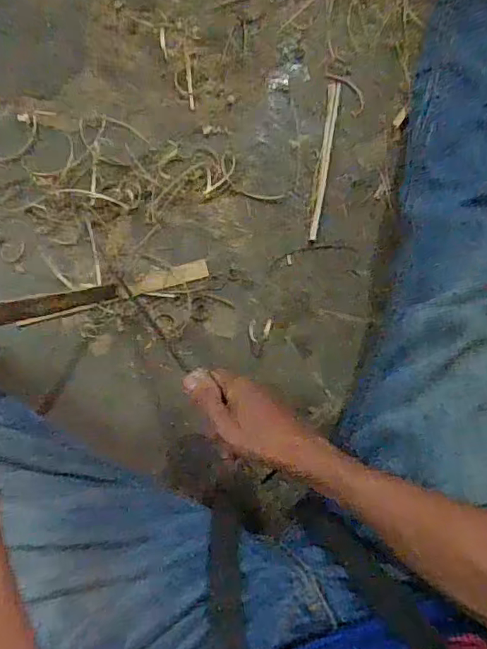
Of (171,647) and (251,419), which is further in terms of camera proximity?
(251,419)

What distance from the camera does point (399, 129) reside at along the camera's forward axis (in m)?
0.691

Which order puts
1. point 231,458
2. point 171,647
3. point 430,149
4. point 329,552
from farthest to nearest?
point 430,149, point 231,458, point 329,552, point 171,647

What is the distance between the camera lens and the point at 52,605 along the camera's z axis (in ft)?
1.300

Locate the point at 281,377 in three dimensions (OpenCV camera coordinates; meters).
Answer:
(0.047, 0.067, 0.645)

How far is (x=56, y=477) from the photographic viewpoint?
44.1 centimetres

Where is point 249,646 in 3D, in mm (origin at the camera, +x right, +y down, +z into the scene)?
(4, 220, 352)

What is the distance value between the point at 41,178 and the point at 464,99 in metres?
0.522

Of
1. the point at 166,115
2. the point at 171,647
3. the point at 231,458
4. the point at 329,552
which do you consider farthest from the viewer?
the point at 166,115

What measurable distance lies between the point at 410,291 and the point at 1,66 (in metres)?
0.579

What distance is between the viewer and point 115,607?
15.53 inches

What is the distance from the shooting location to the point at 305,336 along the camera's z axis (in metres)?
0.660

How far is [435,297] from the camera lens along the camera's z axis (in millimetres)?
501

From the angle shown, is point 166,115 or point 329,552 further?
point 166,115

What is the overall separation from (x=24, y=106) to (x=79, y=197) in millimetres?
137

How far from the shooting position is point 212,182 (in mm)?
663

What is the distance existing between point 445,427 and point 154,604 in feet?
0.938

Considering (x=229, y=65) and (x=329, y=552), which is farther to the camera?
(x=229, y=65)

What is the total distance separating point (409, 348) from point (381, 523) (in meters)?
0.169

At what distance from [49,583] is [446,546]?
0.304 metres

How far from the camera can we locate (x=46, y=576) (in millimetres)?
405

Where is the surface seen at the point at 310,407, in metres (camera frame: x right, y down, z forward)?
(0.084, 0.104, 0.645)

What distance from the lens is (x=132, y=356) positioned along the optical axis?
64.1 cm
